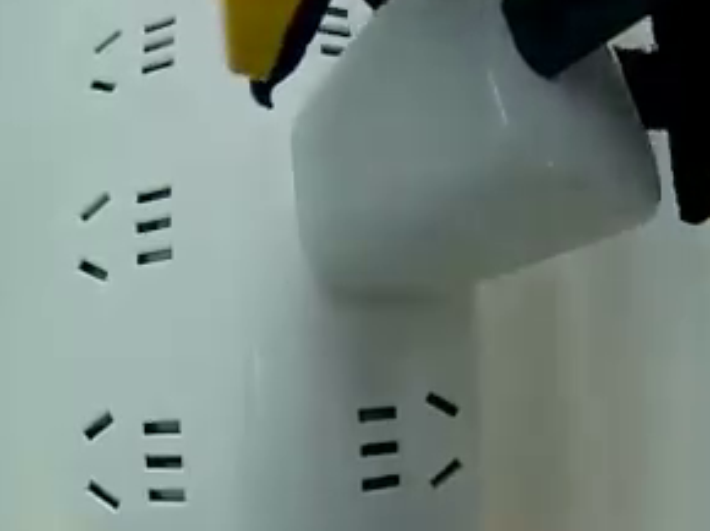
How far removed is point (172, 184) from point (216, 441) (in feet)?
0.17

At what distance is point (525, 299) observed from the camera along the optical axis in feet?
0.45

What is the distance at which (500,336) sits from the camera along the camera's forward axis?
133 millimetres

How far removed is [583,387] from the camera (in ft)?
0.44

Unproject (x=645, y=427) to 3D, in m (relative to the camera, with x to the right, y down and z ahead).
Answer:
(0.090, 0.044, 0.134)

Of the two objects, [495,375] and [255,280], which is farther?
[495,375]

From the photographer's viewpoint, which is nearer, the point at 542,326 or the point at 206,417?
the point at 206,417

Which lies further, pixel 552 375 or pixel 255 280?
pixel 552 375

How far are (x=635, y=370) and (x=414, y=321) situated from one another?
8.3 cm

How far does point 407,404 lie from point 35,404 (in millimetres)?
92

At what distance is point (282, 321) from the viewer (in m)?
0.09

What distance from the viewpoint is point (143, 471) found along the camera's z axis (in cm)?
8.4

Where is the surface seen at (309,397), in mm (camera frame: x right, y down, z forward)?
(-8, 24, 91)

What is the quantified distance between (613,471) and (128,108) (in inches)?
6.17

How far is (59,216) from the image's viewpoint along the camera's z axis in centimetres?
9.8

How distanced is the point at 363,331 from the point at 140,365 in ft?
0.14

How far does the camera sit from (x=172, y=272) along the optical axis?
9.3 cm

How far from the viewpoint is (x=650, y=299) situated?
0.14 metres

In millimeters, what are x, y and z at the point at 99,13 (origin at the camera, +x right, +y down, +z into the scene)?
(-62, -68, 111)

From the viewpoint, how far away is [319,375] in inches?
3.66

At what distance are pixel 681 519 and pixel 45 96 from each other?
0.24 m
